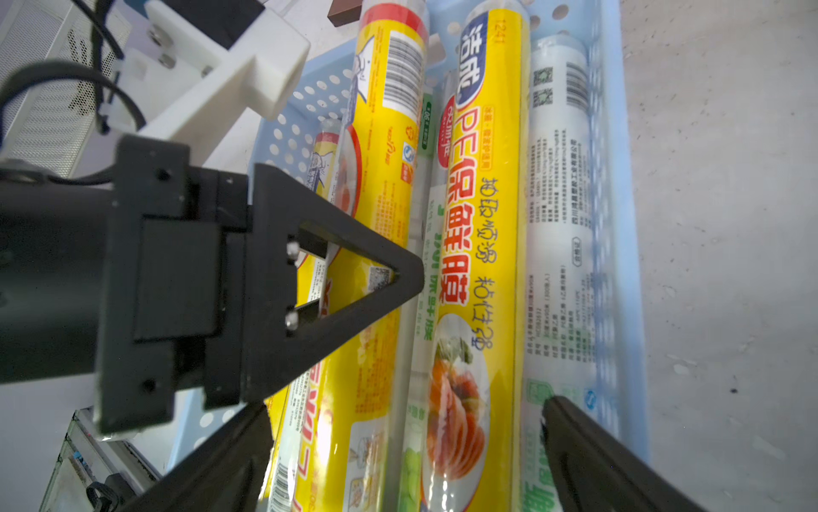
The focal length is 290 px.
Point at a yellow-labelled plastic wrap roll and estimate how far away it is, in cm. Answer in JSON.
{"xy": [470, 470], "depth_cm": 10.6}
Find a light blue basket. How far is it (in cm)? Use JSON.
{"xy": [282, 148], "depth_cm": 26.5}
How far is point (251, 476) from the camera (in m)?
0.087
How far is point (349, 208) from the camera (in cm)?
14.4
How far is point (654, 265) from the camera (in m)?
0.157
